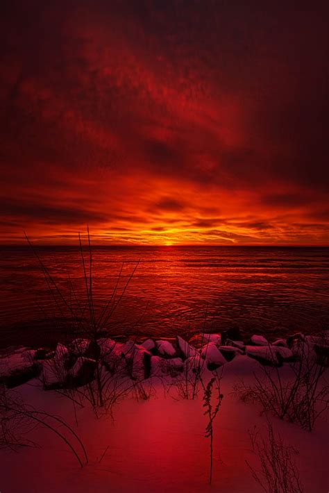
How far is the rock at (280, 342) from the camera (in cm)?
597.7
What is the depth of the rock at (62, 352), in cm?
490.6
